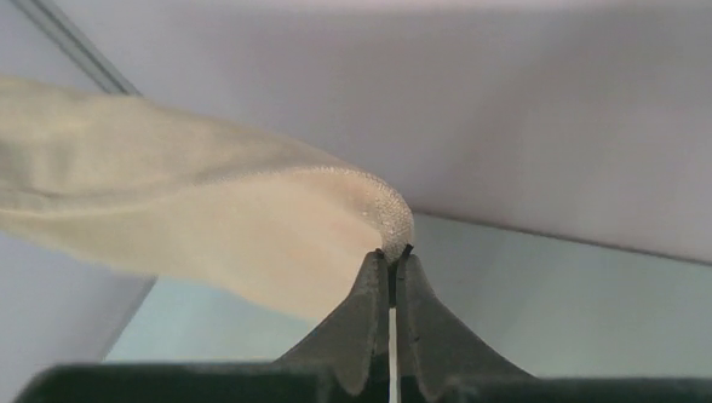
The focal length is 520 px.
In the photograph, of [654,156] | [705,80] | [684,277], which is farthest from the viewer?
[684,277]

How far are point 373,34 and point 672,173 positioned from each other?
32.1cm

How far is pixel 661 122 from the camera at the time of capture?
17.20 inches

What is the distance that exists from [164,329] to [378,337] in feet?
2.670

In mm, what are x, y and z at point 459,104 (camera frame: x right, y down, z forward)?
(108, -101, 538)

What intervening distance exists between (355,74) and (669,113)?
0.314 m

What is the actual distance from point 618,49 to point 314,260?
350 mm

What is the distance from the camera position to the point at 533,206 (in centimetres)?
62.8

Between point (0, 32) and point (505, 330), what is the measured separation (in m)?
0.761

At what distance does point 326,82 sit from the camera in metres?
0.611

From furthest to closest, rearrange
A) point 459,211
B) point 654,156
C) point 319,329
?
point 459,211 → point 654,156 → point 319,329

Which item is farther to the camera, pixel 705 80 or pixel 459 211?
pixel 459 211

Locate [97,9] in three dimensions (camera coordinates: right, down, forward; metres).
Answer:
(-0.333, -0.249, 0.700)

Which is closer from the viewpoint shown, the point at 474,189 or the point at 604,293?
the point at 604,293

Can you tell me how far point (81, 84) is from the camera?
0.824 metres

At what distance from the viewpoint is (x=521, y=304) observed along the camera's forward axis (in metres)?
0.622

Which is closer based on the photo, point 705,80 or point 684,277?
point 705,80

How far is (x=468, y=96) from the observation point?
1.711 ft

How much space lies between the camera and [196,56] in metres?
0.687

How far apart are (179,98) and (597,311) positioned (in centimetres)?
65.6

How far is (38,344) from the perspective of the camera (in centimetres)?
83.1

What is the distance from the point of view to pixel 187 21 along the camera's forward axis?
24.88 inches

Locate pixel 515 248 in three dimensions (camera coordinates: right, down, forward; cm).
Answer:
(20.8, 6.2, 66.8)
